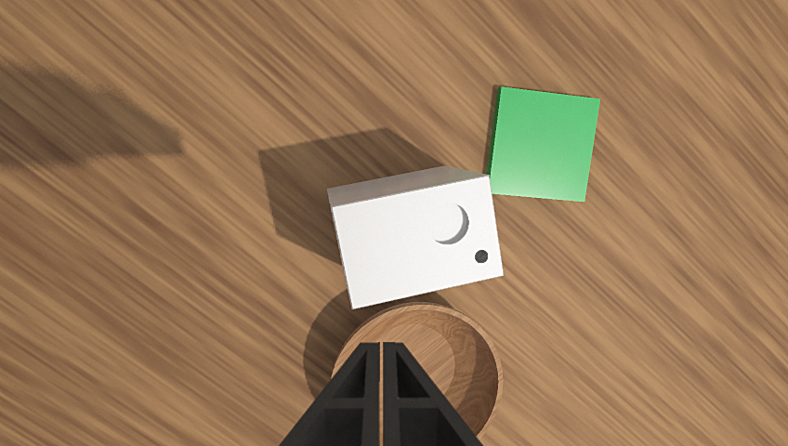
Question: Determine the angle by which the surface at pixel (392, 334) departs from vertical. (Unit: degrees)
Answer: 89

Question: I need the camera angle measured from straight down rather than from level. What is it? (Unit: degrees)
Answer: 12

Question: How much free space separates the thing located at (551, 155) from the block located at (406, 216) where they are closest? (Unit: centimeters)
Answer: 2.0

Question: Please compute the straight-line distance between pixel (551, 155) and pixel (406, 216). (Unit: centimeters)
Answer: 11.6

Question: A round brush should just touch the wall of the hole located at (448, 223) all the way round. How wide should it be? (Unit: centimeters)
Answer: 1.7

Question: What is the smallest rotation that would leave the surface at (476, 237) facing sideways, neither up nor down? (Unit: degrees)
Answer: 90

